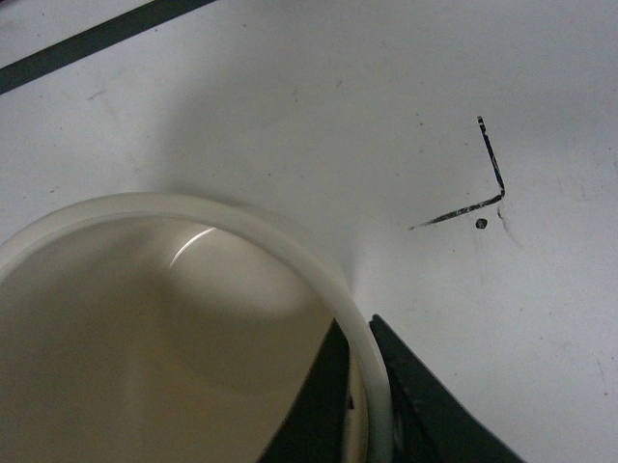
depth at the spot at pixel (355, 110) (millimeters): 162
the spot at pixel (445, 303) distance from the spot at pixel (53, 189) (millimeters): 184
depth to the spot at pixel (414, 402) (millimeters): 70
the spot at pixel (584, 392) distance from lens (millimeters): 161
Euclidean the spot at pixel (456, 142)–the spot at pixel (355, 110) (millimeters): 44
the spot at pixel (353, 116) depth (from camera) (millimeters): 162
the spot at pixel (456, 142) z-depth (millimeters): 159
